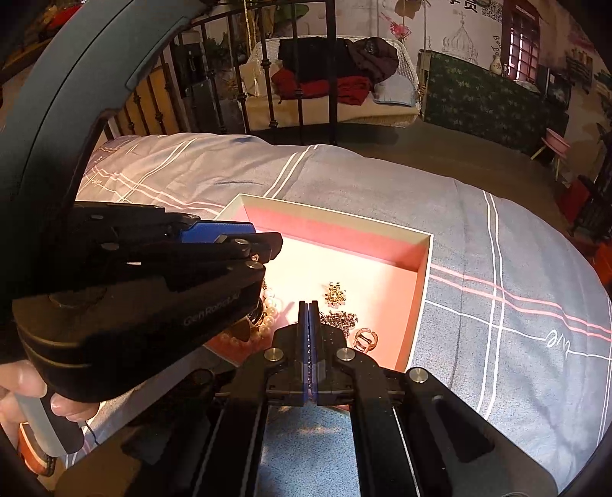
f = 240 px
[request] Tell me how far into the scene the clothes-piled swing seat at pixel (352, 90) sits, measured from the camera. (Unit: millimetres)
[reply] Roughly 1095 millimetres
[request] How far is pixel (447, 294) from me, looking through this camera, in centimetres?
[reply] Roughly 19.4 centimetres
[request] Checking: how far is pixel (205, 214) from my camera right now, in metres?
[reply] Roughly 0.301 metres
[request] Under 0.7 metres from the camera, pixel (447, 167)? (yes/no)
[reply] No
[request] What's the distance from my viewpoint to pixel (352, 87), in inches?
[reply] Roughly 43.2 inches
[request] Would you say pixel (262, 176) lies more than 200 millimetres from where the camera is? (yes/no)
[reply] Yes
